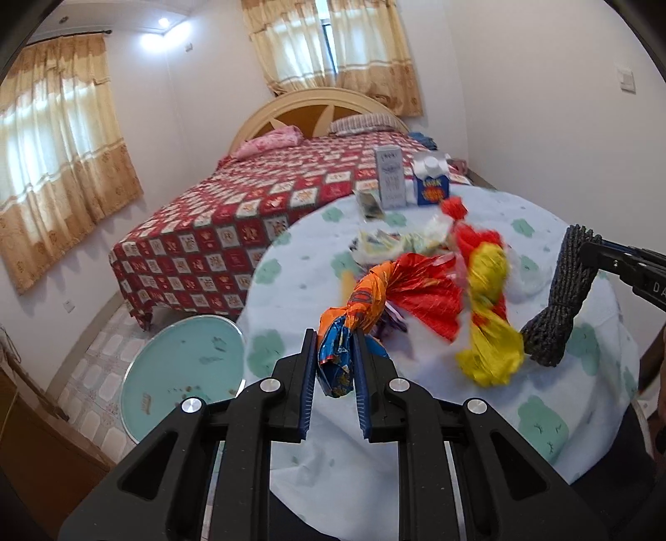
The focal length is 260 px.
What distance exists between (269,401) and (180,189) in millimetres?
3086

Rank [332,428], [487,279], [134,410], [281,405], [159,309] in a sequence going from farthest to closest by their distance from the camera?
[159,309] > [134,410] > [332,428] > [487,279] > [281,405]

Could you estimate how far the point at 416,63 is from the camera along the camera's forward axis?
1806 mm

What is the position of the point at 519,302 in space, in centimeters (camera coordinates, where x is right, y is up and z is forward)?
(22.0, -3.4, 24.5)

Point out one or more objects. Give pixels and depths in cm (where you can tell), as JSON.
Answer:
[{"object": "round table", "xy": [496, 405]}, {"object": "yellow bag", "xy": [490, 333], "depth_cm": 15.8}, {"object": "red foil wrapper", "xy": [421, 296], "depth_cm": 16.6}, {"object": "bed", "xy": [250, 217], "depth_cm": 76.8}, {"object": "teal round stool", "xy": [183, 365], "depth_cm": 36.8}]

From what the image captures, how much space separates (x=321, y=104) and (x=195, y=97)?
1.53 m

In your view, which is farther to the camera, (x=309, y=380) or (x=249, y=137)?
(x=249, y=137)

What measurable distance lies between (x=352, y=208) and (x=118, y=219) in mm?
2274

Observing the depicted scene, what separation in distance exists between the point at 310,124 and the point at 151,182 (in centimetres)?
175.0

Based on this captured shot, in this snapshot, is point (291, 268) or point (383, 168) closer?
point (291, 268)

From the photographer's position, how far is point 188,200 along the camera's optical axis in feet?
3.94

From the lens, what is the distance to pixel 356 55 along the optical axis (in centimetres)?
185.8

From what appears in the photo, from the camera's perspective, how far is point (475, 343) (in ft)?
0.54

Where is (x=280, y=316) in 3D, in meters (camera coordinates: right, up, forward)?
(-0.061, -0.049, 0.290)

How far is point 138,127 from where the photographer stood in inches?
66.69

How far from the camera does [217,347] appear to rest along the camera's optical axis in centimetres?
38.0

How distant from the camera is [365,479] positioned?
0.14m

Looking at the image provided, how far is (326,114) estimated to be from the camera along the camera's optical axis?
87.56 inches
